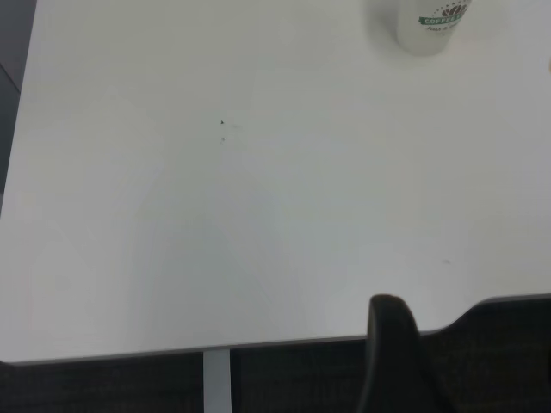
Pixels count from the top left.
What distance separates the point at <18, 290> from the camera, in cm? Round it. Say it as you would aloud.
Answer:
Forty-nine centimetres
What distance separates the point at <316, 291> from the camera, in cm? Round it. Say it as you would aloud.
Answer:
Forty-eight centimetres
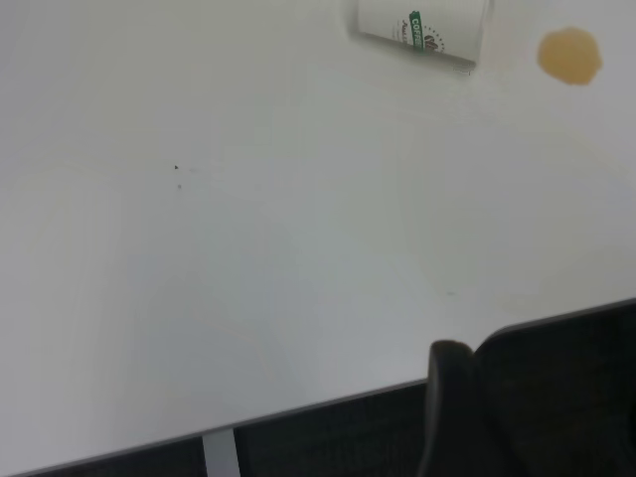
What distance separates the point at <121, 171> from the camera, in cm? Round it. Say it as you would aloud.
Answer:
Fifty-five centimetres
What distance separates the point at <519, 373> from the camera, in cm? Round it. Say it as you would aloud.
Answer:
One hundred thirty-three centimetres
